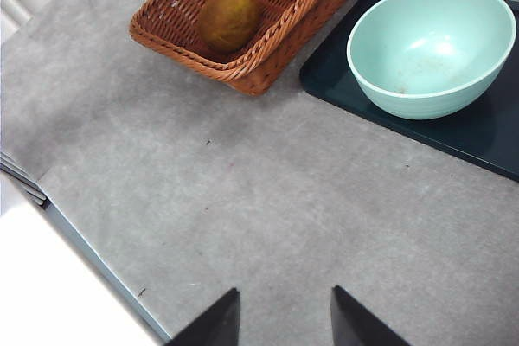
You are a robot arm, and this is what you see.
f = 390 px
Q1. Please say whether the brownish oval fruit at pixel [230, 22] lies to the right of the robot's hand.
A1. no

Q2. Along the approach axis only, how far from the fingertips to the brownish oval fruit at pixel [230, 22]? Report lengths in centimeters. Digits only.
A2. 33.6

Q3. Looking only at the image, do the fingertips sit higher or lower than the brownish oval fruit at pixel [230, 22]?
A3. lower

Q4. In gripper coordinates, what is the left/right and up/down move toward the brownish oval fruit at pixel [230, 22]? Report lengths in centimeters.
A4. left 5.4, up 10.3

